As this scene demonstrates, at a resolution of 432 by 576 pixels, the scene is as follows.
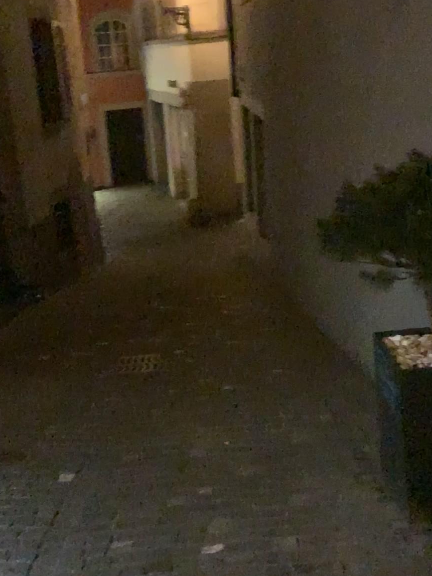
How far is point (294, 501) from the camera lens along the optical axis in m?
3.62

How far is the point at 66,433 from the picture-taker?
4.70 m

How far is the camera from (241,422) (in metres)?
4.76

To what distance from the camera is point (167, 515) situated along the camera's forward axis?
3.57m

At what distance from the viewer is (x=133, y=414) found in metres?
4.99

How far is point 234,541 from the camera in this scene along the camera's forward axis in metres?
3.28

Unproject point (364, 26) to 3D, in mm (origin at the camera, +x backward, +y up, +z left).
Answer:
(-4581, 1510, -860)

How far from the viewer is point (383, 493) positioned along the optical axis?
11.8 ft

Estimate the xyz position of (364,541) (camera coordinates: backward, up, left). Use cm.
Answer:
(-318, -101, -59)

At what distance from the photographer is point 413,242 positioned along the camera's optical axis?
2.91m

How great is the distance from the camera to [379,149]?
4.47 m

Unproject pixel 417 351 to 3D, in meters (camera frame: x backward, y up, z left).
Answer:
(-3.22, -0.25, -0.81)
